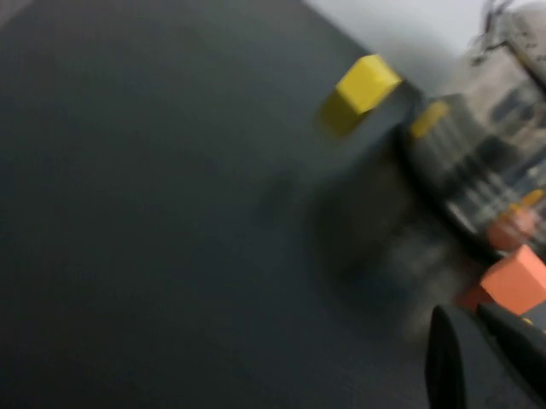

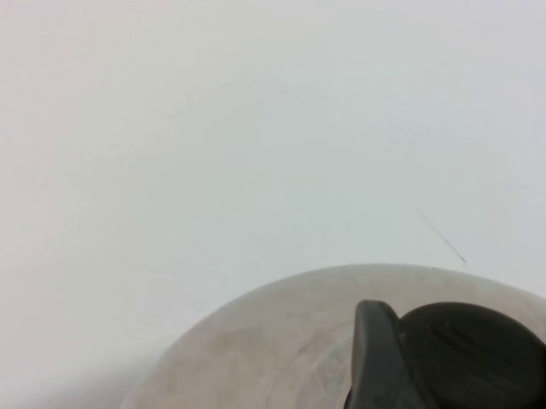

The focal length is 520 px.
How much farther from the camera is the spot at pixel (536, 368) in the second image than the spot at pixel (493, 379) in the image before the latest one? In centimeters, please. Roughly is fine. 3 cm
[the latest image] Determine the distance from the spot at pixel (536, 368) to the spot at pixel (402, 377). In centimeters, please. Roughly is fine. 5 cm
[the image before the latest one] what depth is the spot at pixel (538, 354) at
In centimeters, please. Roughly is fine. 9 cm
